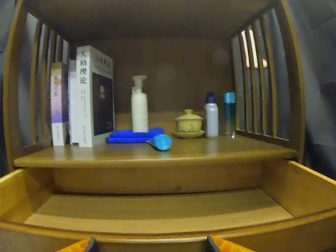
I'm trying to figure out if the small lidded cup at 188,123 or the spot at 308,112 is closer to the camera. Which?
small lidded cup at 188,123
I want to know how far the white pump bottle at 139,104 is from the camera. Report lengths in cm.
56.7
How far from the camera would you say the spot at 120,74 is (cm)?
66.2
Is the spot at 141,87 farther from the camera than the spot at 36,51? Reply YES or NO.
YES.
